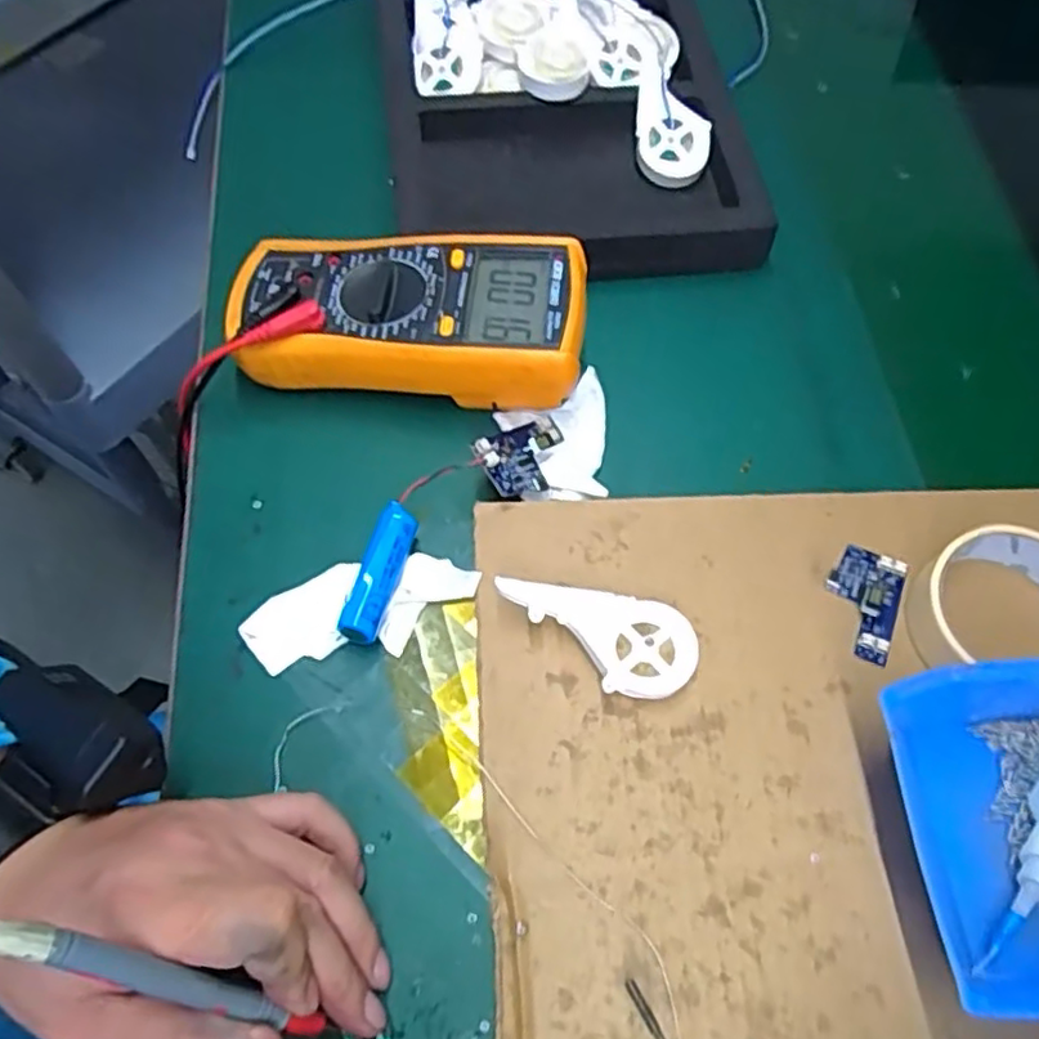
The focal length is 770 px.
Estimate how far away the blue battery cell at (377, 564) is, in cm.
36.5
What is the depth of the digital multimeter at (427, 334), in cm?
41.4
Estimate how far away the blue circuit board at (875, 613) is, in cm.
37.1
